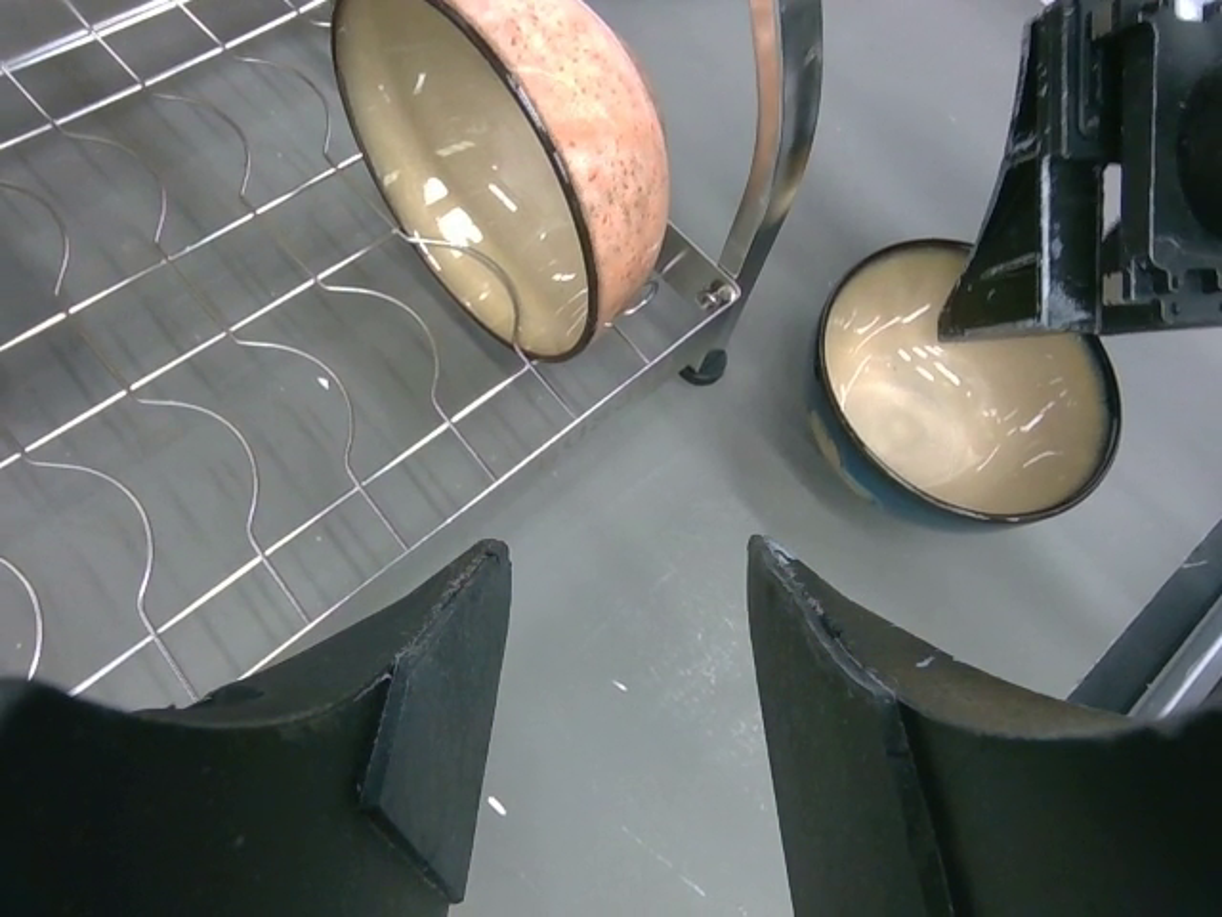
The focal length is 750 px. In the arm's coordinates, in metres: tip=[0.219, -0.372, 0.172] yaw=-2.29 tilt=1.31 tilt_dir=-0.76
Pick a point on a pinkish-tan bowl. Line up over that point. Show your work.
Pinkish-tan bowl: at (585, 134)
Spot straight below the gripper: (571, 678)
Gap right in the image: about -0.012 m
Gap up in the image: about 0.113 m
Image right, in the arm's axes = (cos(yaw), sin(yaw)) = (cos(-2.29), sin(-2.29)) = (-0.659, -0.752)
Image up, in the arm's axes = (-sin(yaw), cos(yaw)) = (0.752, -0.659)
Move = gap right * image right + gap up * image up = -0.012 * (-0.659, -0.752) + 0.113 * (0.752, -0.659) = (0.093, -0.065) m
Goal = tip + move = (0.219, -0.372) + (0.093, -0.065) = (0.312, -0.437) m
Distance to move = sqrt(0.093^2 + (-0.065)^2) = 0.113 m
Lined up before the move (within 0.02 m)? 0.113 >= 0.02, so no
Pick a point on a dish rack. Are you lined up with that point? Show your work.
Dish rack: at (781, 174)
Spot straight below the gripper: (571, 678)
Gap right in the image: about 0.052 m
Gap up in the image: about 0.135 m
Image right, in the arm's axes = (cos(yaw), sin(yaw)) = (cos(-2.29), sin(-2.29)) = (-0.659, -0.752)
Image up, in the arm's axes = (-sin(yaw), cos(yaw)) = (0.752, -0.659)
Move = gap right * image right + gap up * image up = 0.052 * (-0.659, -0.752) + 0.135 * (0.752, -0.659) = (0.067, -0.128) m
Goal = tip + move = (0.219, -0.372) + (0.067, -0.128) = (0.286, -0.500) m
Distance to move = sqrt(0.067^2 + (-0.128)^2) = 0.144 m
Lined up (within 0.02 m)? 0.144 >= 0.02, so no
